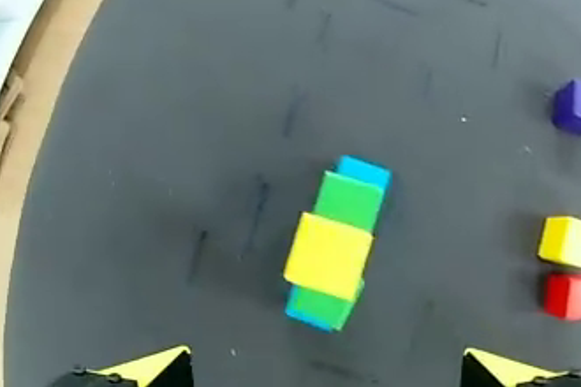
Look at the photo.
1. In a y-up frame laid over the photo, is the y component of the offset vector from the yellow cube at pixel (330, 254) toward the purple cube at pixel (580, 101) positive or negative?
Positive
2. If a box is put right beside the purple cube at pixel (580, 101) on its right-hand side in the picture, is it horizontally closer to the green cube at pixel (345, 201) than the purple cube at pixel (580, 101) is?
No
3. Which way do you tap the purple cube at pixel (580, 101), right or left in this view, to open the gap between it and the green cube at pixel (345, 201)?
Right
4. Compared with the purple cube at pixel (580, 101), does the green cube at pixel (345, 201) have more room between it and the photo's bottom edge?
No
